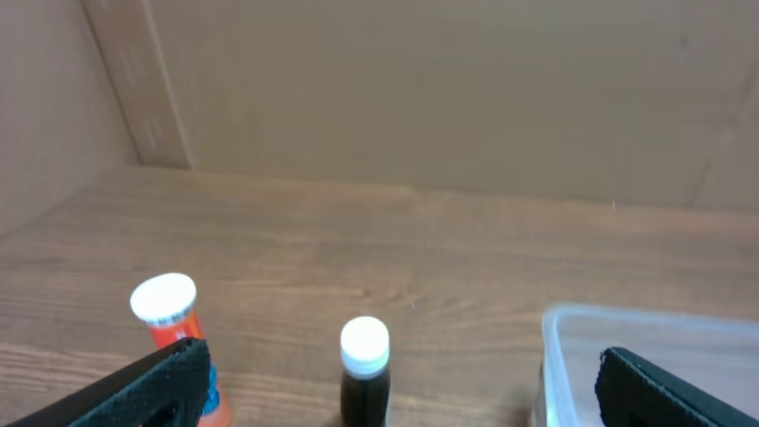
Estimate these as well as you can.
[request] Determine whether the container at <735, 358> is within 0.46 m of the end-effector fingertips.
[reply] Yes.
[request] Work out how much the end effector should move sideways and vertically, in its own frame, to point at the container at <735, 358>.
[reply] 0.247 m right, 0.152 m down.
